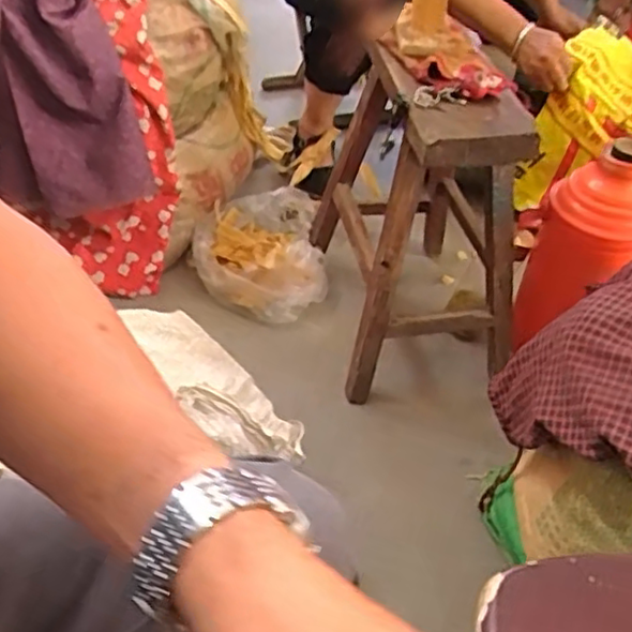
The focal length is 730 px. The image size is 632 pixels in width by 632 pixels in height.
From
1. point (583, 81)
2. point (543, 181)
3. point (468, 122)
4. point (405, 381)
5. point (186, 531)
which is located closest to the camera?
point (186, 531)

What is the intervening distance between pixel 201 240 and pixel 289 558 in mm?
1039

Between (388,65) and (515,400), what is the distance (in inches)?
18.93

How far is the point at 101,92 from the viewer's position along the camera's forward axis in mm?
1084

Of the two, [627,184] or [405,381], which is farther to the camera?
[405,381]

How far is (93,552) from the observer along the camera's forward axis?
0.380m

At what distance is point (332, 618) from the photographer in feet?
0.705

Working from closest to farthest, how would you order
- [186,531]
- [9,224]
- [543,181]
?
[186,531] < [9,224] < [543,181]

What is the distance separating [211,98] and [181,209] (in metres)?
0.205

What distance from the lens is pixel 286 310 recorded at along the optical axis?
1.209 metres

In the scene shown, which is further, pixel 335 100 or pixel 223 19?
pixel 335 100

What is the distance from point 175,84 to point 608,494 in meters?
0.890

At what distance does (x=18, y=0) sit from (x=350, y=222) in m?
0.579

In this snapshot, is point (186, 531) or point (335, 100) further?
point (335, 100)

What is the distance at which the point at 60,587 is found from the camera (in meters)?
0.379

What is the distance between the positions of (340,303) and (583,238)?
459mm

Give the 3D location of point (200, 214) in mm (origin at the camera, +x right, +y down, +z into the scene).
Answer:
(-204, -180, 1291)

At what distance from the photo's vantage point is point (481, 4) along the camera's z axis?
4.076 feet

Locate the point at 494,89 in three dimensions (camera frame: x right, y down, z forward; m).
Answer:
(0.216, -0.274, 0.879)

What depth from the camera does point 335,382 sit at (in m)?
1.162

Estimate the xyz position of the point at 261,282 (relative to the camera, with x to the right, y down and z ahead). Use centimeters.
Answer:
(-9.1, -5.6, 121.6)

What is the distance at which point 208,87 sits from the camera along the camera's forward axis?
4.130ft

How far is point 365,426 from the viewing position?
1077 mm
